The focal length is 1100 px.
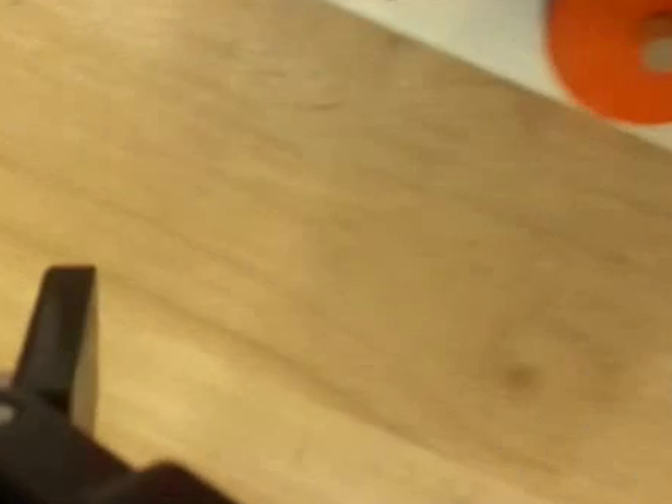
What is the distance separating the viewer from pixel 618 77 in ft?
0.670

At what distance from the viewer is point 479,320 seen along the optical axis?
27.5cm

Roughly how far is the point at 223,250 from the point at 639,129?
10.1 centimetres

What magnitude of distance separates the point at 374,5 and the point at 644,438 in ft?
0.430

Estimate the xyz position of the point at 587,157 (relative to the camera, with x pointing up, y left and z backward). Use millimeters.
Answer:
(21, -54, -248)

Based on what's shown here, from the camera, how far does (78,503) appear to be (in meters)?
0.094

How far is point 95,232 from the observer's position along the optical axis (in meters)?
0.276

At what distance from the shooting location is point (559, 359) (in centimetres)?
27.8

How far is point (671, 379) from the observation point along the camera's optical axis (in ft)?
0.908

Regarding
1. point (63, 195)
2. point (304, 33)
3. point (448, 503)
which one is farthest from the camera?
point (448, 503)

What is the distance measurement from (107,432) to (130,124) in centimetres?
10.0

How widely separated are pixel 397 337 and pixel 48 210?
3.68 inches

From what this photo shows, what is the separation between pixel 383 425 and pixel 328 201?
6.8cm

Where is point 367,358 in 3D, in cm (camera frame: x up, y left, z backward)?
(-2.7, -0.7, -28.6)

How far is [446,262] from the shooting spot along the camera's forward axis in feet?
0.877

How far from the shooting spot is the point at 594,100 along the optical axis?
20.7 cm

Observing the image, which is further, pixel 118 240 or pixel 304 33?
pixel 118 240

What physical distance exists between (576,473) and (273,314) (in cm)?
8.7

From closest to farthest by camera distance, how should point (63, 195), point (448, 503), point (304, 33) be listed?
point (304, 33) → point (63, 195) → point (448, 503)

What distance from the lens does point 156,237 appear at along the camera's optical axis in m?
0.274

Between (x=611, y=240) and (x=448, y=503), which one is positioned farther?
(x=448, y=503)

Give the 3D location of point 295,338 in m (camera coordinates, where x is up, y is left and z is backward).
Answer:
(-0.022, 0.011, -0.286)

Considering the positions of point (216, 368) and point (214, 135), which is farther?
point (216, 368)
